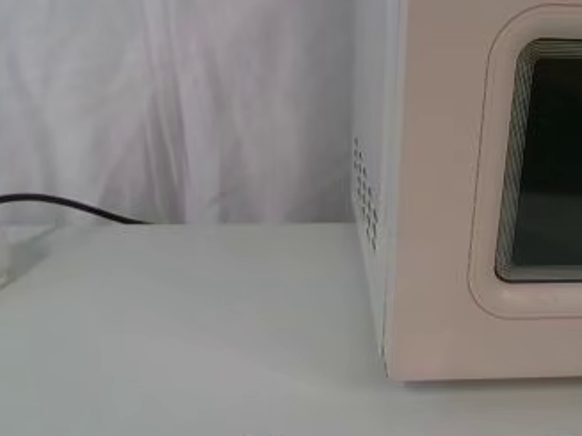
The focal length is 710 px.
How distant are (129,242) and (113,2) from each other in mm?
215

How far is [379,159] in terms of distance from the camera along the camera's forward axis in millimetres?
372

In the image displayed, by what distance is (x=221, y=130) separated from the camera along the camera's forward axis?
26.90 inches

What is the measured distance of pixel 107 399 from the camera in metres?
0.40

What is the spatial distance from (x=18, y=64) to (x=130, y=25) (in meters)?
0.11

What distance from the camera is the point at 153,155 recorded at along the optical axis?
693 millimetres

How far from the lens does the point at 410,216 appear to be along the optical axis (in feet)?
1.12

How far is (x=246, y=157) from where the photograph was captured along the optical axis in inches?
27.26

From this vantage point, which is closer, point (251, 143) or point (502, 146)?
point (502, 146)

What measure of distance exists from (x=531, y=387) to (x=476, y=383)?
3.1 cm

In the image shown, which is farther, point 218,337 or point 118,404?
point 218,337

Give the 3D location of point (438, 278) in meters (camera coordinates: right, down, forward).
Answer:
(0.075, 0.031, 0.354)

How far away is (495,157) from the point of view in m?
0.33

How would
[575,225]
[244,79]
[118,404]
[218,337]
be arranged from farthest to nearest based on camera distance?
[244,79], [218,337], [118,404], [575,225]

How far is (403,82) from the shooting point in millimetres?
315

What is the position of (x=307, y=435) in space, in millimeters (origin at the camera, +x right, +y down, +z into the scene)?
(9, 110, 360)

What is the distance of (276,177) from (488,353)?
14.39 inches

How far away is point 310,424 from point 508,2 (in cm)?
22.9

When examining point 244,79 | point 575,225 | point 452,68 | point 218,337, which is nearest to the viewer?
point 452,68

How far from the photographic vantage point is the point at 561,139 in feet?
1.09

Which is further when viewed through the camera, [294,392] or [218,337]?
[218,337]

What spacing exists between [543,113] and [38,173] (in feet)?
1.70

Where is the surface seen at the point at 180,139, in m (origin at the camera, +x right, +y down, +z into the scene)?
(-0.103, -0.074, 0.687)
